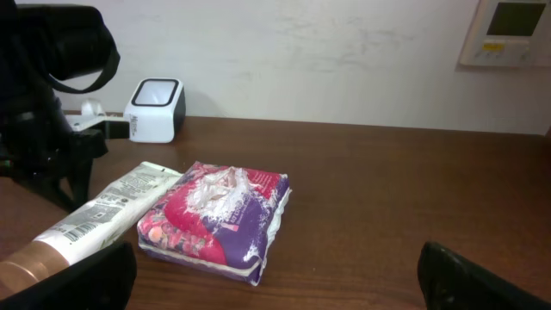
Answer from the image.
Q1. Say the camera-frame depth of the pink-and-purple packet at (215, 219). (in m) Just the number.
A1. 0.26

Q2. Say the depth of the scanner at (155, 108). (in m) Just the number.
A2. 0.50

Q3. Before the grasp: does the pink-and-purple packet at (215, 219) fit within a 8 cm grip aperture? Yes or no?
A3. no

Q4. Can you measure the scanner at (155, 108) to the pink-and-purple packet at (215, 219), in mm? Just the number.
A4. 317

